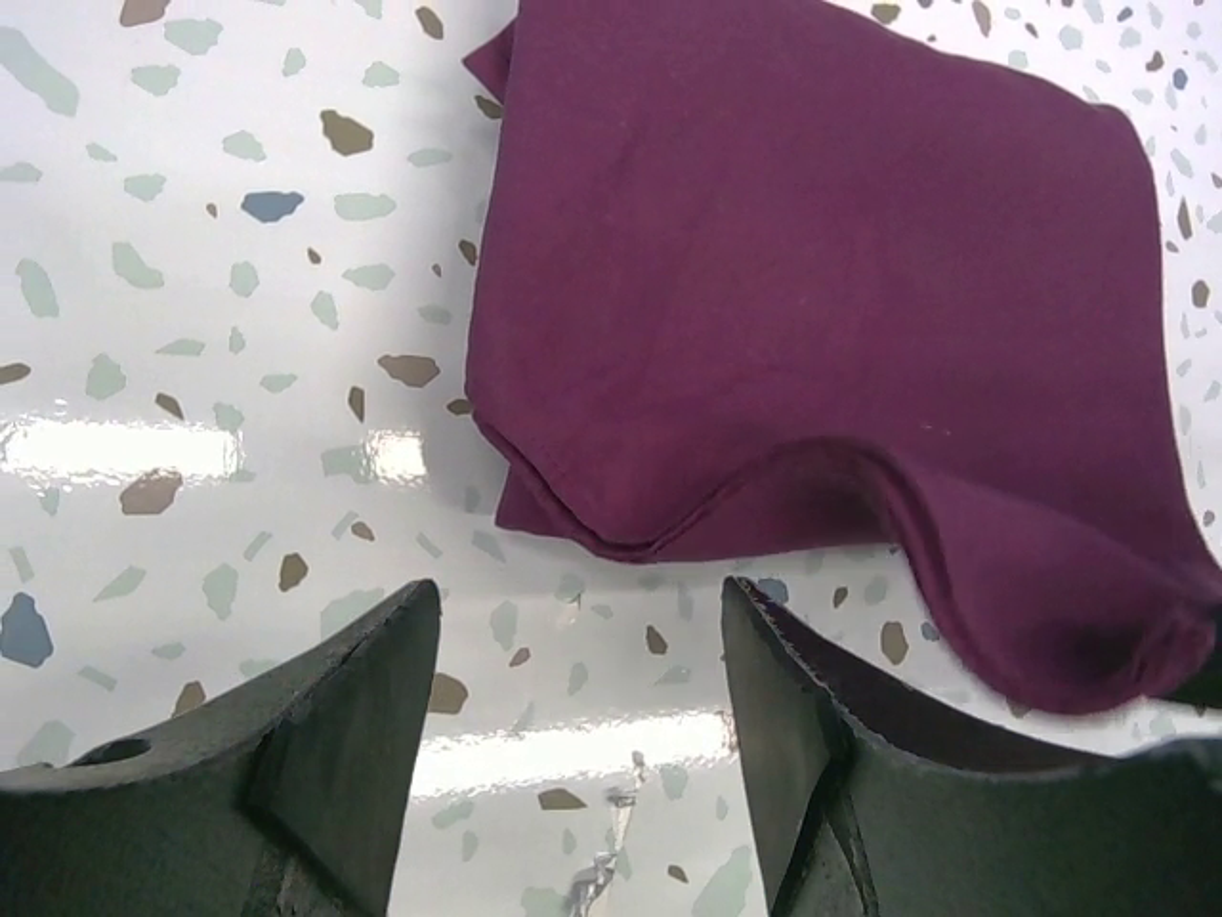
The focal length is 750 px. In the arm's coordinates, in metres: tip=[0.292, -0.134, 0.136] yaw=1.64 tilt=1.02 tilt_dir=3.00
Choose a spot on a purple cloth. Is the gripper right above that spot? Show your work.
Purple cloth: at (821, 281)
Spot straight below the gripper: (478, 580)
Gap right in the picture ~ 0.128 m
Gap up in the picture ~ 0.118 m
Picture right, in the arm's axes = (cos(yaw), sin(yaw)) = (cos(1.64), sin(1.64)) = (-0.069, 0.998)
Picture up, in the arm's axes = (-sin(yaw), cos(yaw)) = (-0.998, -0.069)
Move = gap right * picture right + gap up * picture up = 0.128 * (-0.069, 0.998) + 0.118 * (-0.998, -0.069) = (-0.127, 0.120) m
New position = tip + move = (0.292, -0.134) + (-0.127, 0.120) = (0.165, -0.014) m
Distance to move = sqrt((-0.127)**2 + 0.120**2) = 0.175 m
Lined up (within 0.02 m)? 0.175 >= 0.02, so no
